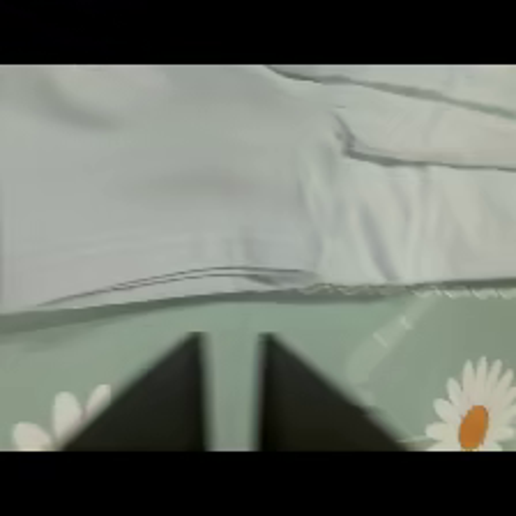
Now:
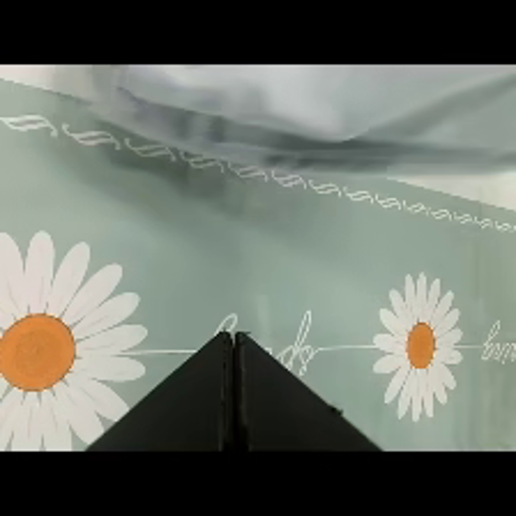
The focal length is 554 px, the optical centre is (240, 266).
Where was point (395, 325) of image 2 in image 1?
[448, 413]
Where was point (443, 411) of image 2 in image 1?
out of view
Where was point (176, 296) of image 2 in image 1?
[232, 421]
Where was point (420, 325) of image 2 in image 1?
[475, 409]
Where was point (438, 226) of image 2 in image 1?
[506, 306]
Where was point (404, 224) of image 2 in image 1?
[469, 310]
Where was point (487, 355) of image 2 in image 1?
out of view
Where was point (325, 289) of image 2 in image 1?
[382, 389]
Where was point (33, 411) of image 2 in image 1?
out of view
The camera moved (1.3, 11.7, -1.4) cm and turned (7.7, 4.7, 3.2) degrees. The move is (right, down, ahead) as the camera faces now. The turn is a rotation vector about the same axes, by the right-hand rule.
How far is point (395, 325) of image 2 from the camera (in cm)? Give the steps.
Same point in image 1: (448, 413)
Lens distortion: small
Corrected for the turn = (448, 413) rotated by (-7.7, -4.7, -3.2) degrees = (415, 480)
Shift in y = 480 - 325 = 155 px
Pixels from centre = 480 - 266 = 214 px
Depth = (focal length × move down - pixels from centre × move ahead) / shift = (554 × 11.7 - 214 × (-1.4)) / 155 = (6481.8 - (-299.6)) / 155 = 6781.4 / 155 = 43.8 cm
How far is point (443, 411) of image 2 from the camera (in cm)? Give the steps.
Same point in image 1: out of view, so can't triangulate
Depth ≈ 47.4 cm
